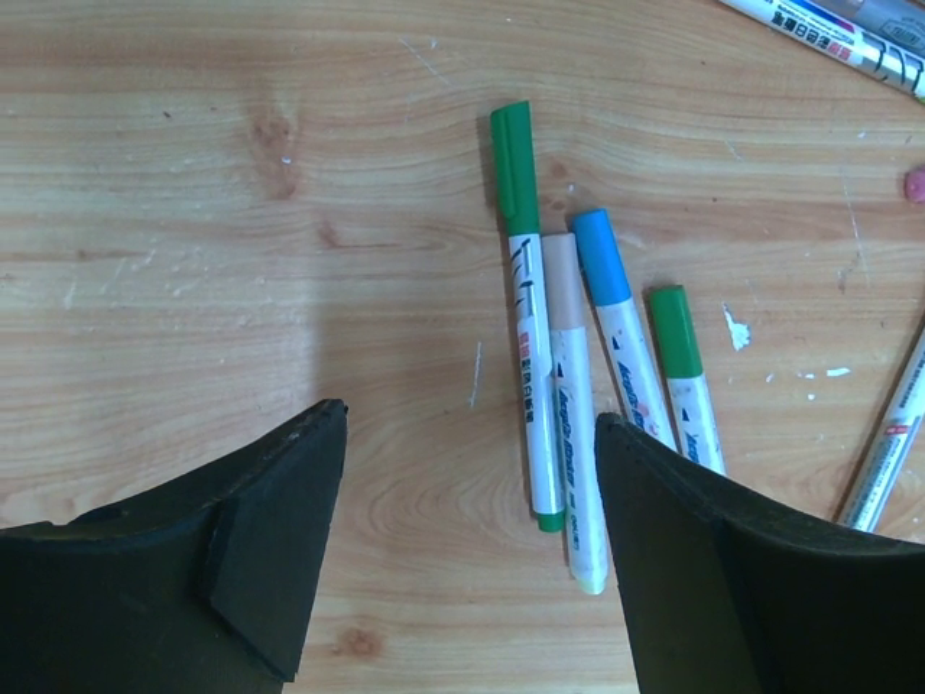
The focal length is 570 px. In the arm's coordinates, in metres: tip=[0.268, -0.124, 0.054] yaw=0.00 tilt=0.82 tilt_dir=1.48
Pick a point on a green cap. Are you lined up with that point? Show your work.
Green cap: at (512, 133)
Spot straight below the gripper: (458, 399)
Gap right in the picture ≈ 0.014 m
Gap up in the picture ≈ 0.085 m
Picture right, in the arm's axes = (cos(yaw), sin(yaw)) = (cos(0.00), sin(0.00)) = (1.000, 0.000)
Picture up, in the arm's axes = (-sin(yaw), cos(yaw)) = (0.000, 1.000)
Move = gap right * picture right + gap up * picture up = 0.014 * (1.000, 0.000) + 0.085 * (0.000, 1.000) = (0.014, 0.085) m
Goal = tip + move = (0.268, -0.124) + (0.014, 0.085) = (0.282, -0.039) m
Length of the move = sqrt(0.014^2 + 0.085^2) = 0.086 m
Lined up (within 0.02 m)? 0.086 >= 0.02, so no
